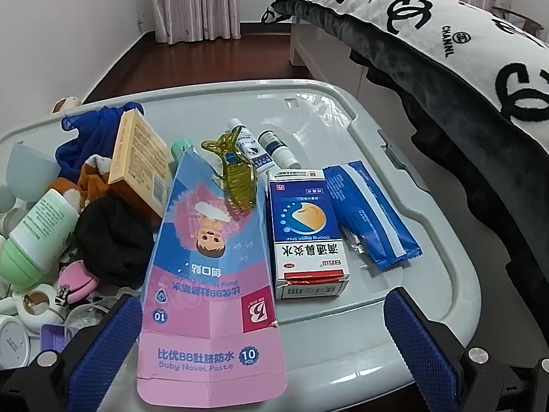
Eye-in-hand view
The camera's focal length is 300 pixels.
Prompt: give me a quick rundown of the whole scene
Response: A light grey plastic surface holds a pile of small items on the left, with a pink and blue package, a green hair clip, a medicine box and a blue packet toward the middle and right. A bed with black and white bedding is on the right, and there's a reddish-brown floor and a pale curtain in the back. Two dark blue gripper fingers show at the bottom.

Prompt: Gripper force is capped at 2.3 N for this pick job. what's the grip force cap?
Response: 2.3 N

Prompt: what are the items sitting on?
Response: They're on a light grey plastic lid or tray-like surface with rounded corners.

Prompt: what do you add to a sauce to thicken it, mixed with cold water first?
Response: Cornstarch

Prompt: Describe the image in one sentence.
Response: A robot gripper's view of a cluttered light grey plastic surface holding a medicine box, a pink and blue package, a blue wrapper, a green claw clip and other small items, next to a bed.

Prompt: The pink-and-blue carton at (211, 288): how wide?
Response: Around 80 millimeters

